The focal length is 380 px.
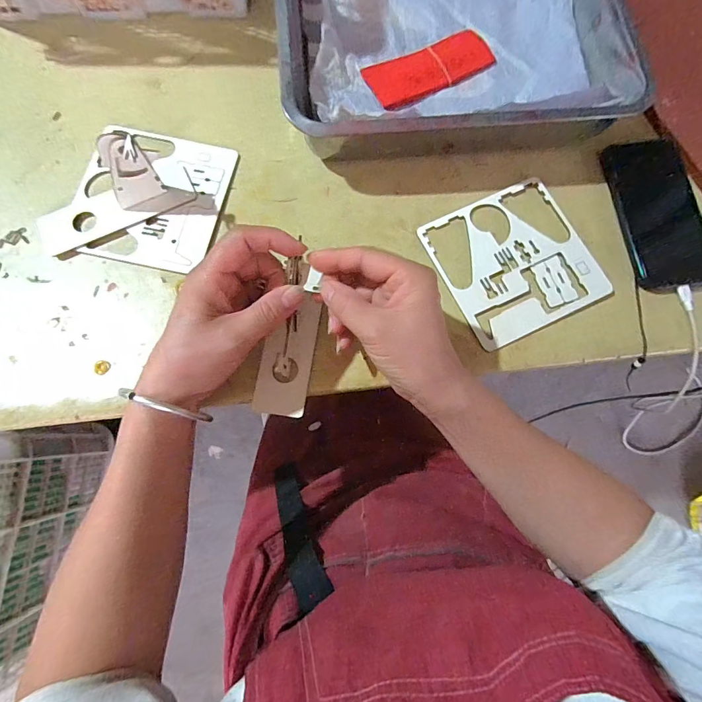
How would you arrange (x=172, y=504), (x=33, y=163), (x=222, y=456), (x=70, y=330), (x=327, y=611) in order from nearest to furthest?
(x=327, y=611)
(x=172, y=504)
(x=70, y=330)
(x=33, y=163)
(x=222, y=456)

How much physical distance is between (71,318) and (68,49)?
0.320m

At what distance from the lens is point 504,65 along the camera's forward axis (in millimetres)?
426

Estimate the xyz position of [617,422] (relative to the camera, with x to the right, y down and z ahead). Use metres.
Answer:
(0.740, 0.200, 1.062)

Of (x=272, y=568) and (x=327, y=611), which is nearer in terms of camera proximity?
(x=327, y=611)

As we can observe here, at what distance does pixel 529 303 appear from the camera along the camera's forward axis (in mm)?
369

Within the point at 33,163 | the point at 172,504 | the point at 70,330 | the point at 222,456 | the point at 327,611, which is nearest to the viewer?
the point at 327,611

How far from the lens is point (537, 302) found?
36.9 centimetres

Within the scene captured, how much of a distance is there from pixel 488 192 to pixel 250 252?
0.267m

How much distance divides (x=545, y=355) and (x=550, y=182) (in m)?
0.190

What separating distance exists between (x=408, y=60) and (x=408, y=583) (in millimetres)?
513

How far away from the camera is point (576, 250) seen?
37.9 centimetres

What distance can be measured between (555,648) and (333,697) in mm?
121

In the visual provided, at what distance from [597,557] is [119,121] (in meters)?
0.597

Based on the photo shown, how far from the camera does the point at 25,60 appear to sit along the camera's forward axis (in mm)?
420

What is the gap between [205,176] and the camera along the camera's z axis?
1.275ft

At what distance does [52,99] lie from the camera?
1.345 ft

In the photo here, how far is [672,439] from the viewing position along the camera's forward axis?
3.493ft

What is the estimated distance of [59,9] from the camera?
1.400 feet

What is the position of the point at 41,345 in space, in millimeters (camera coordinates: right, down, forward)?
(-279, -5, 345)

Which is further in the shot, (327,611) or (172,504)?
(172,504)

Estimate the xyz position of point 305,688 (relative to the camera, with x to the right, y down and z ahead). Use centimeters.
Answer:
(-2.6, 19.0, 21.5)

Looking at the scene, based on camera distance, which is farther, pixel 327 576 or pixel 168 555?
pixel 327 576
